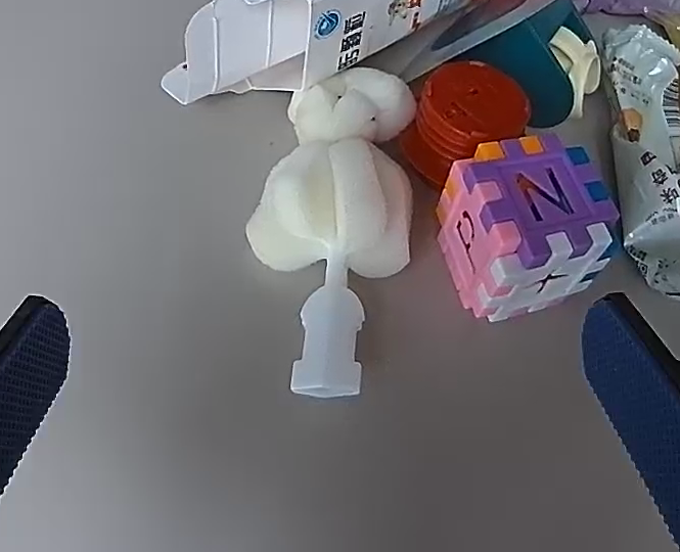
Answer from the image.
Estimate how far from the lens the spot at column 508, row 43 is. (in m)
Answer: I'd estimate 0.20 m.
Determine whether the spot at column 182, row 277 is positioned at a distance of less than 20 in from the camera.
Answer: yes
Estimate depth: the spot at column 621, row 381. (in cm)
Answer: 10 cm or so.
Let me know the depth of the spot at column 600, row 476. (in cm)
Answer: I'd say 17 cm.
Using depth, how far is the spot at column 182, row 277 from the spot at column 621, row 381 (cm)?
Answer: My estimate is 13 cm.
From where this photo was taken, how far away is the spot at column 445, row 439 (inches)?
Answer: 7 in from the camera.
